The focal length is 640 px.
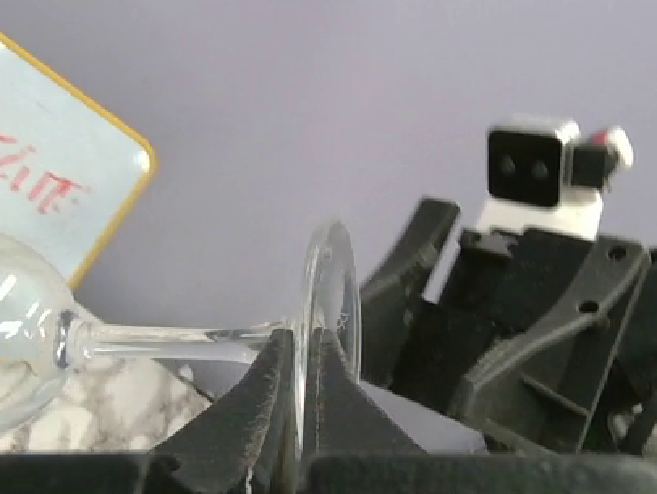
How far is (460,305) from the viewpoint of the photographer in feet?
1.035

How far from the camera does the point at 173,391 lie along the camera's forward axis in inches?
30.73

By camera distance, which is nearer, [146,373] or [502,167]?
[502,167]

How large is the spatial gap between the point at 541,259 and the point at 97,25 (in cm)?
51.1

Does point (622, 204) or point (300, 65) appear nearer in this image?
point (300, 65)

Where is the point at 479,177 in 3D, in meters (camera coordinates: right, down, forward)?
(0.161, -0.074, 0.676)

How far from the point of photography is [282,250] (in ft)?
2.452

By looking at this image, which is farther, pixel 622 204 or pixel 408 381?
pixel 622 204

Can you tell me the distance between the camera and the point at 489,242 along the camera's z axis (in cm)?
32.1

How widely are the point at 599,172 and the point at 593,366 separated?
4.04 inches

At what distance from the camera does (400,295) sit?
0.293 meters

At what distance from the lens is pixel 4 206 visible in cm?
54.6

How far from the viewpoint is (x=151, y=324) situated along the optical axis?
2.720 ft

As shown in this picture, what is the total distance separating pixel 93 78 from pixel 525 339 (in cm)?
56.3

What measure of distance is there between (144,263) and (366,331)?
552 mm

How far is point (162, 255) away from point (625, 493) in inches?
30.15

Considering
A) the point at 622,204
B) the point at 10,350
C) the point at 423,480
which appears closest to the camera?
the point at 423,480

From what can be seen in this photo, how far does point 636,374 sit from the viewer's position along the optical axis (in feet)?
1.114

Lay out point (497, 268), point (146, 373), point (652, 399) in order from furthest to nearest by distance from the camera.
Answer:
1. point (146, 373)
2. point (652, 399)
3. point (497, 268)

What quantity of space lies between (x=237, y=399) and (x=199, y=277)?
696 mm

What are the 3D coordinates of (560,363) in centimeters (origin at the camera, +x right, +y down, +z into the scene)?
(9.3, 4.7, 25.2)

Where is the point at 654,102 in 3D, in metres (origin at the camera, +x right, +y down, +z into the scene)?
(0.318, -0.140, 0.614)

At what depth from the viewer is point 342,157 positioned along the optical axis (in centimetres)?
67.6
